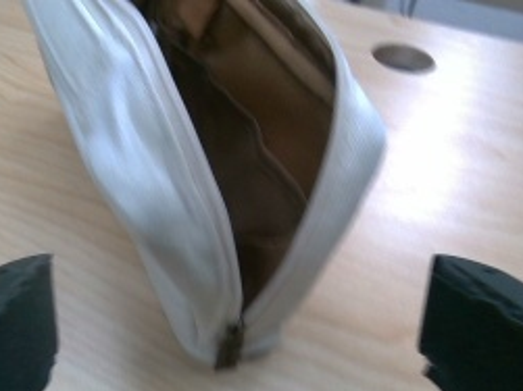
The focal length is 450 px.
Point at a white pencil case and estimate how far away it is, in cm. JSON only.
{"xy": [226, 119], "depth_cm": 19.3}
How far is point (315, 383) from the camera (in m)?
0.180
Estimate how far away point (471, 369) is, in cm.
8.0
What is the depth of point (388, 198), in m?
0.252
